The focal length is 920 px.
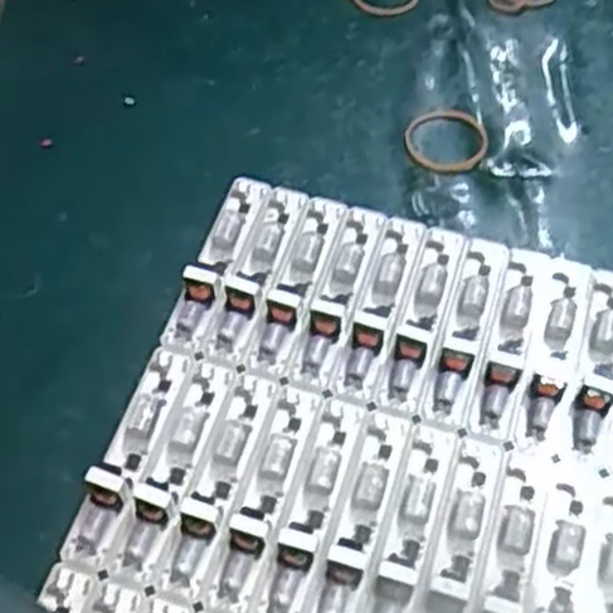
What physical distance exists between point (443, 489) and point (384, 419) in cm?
2.9

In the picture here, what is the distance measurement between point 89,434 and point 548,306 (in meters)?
0.158

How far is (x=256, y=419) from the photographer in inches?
11.73

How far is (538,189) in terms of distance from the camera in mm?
340

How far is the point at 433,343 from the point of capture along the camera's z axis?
0.300 m

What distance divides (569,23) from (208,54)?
15.1 cm

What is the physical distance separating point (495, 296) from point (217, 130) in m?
0.128

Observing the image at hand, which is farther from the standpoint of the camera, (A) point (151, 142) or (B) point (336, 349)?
(A) point (151, 142)

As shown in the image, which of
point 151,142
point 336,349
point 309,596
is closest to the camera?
point 309,596

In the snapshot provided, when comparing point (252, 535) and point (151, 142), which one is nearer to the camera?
point (252, 535)

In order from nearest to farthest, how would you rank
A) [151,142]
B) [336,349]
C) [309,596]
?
1. [309,596]
2. [336,349]
3. [151,142]

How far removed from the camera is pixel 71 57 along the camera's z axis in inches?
15.11

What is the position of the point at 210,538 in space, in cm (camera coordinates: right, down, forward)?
(-2.8, 6.9, 27.6)

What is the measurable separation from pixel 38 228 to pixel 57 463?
0.093 metres

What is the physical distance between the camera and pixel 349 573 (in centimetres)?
26.5

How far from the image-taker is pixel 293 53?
38.0cm

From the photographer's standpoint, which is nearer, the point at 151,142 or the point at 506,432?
the point at 506,432

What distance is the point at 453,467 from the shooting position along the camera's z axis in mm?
288

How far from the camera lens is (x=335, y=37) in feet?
1.259

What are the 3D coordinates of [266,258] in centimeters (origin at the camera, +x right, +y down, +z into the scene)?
(-1.4, -1.7, 32.7)

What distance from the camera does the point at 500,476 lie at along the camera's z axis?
286 mm

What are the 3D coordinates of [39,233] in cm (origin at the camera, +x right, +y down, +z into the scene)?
(-9.7, -2.7, 33.7)

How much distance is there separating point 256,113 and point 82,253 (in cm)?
8.8
